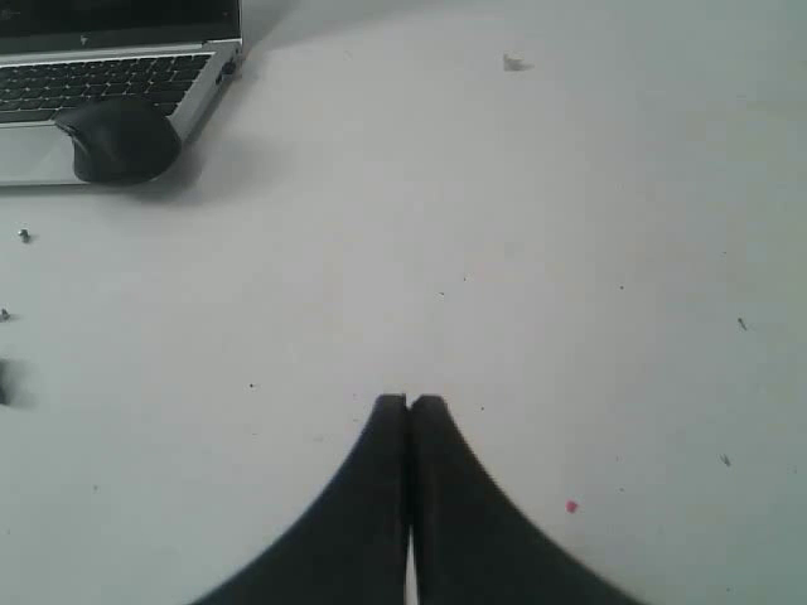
In this shot, the vertical image direction of the black mouse with respect to the laptop is down.
For horizontal centring in the image, the laptop has to move to the right.
